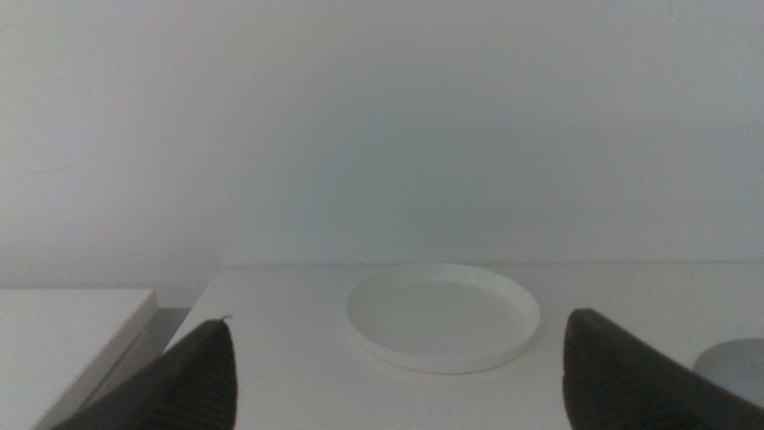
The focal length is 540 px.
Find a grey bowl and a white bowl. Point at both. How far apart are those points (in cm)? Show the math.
Grey bowl: at (740, 362), depth ≈ 45.8 cm
White bowl: at (443, 317), depth ≈ 53.6 cm
Gap across the image ≈ 24.3 cm
Depth gap = 53.6 - 45.8 = 7.8 cm
Straight-line distance = sqrt(gap across the image^2 + depth gap^2) = sqrt(24.3^2 + 7.8^2) = 25.5 cm
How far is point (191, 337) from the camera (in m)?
0.105
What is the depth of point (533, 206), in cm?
63.3
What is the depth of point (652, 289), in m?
0.587
